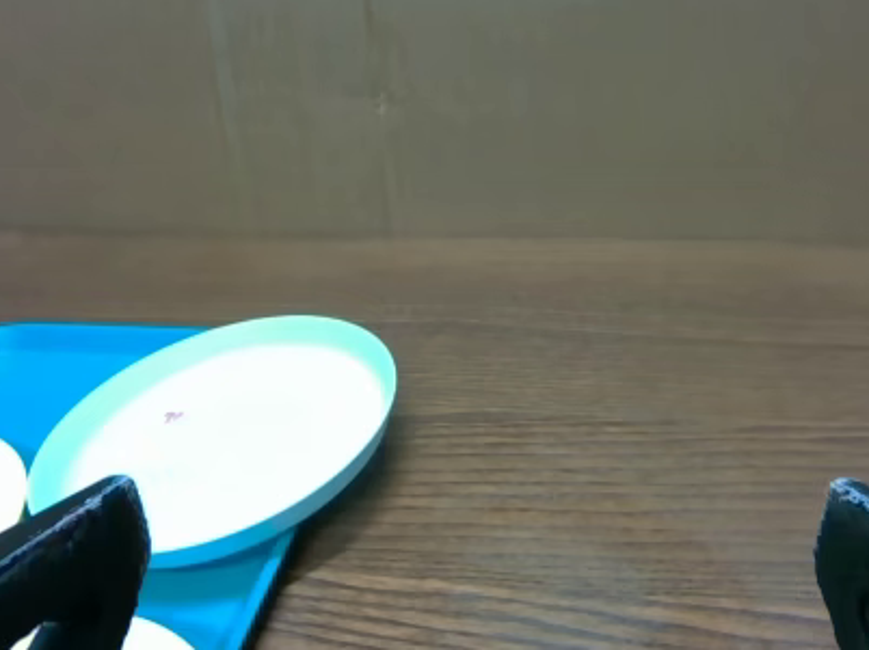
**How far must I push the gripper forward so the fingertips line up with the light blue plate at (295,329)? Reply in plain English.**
Measured along the approach axis, the fingertips are short of the light blue plate at (295,329) by 12.1 inches.

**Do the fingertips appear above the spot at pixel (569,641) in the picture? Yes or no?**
Yes.

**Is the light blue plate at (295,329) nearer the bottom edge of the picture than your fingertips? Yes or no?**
No.

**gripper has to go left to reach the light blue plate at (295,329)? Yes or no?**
Yes.

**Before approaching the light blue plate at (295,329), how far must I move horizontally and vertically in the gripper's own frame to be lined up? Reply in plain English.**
The alignment correction needed for the light blue plate at (295,329) in the gripper's own frame is 4.6 inches left and 5.9 inches down.

